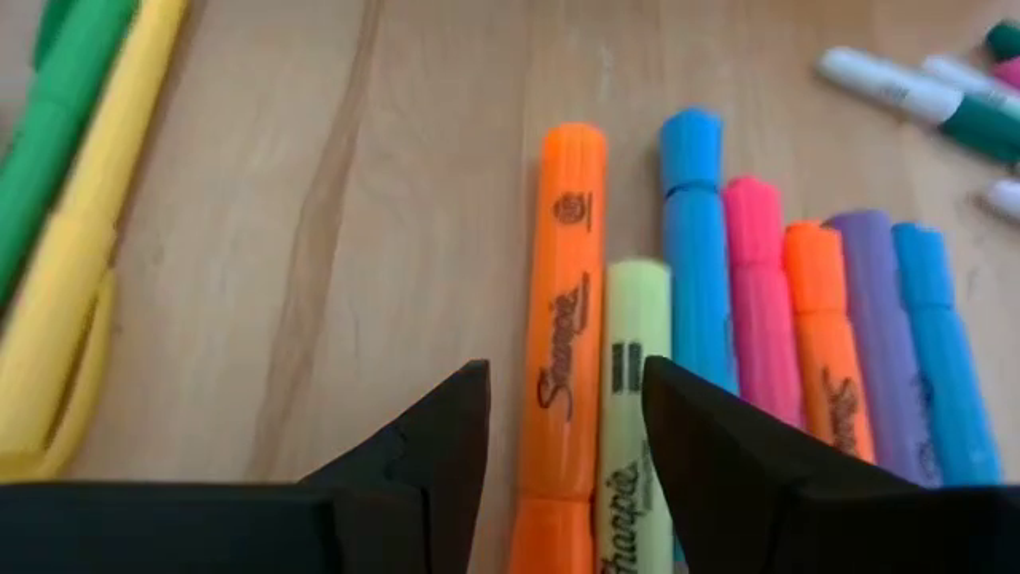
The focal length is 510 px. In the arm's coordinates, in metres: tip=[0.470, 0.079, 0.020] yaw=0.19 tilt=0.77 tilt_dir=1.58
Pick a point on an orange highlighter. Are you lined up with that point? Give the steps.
Orange highlighter: pixel (566, 351)
Where the gripper would land if lowered vertically: (561, 376)
Offset right in the picture ≈ 0.001 m
Offset up in the picture ≈ 0.006 m
Picture right, in the arm's axes = (cos(yaw), sin(yaw)) = (cos(0.19), sin(0.19)) = (0.982, 0.189)
Picture up, in the arm's axes = (-sin(yaw), cos(yaw)) = (-0.189, 0.982)
Move = offset right × picture right + offset up × picture up = 0.001 × (0.982, 0.189) + 0.006 × (-0.189, 0.982) = (0.000, 0.006) m
New position = tip + move = (0.470, 0.079) + (0.000, 0.006) = (0.470, 0.085) m
Distance to move = √(0.000² + 0.006²) = 0.006 m
Lined up (within 0.02 m)? 0.006 < 0.02, so yes
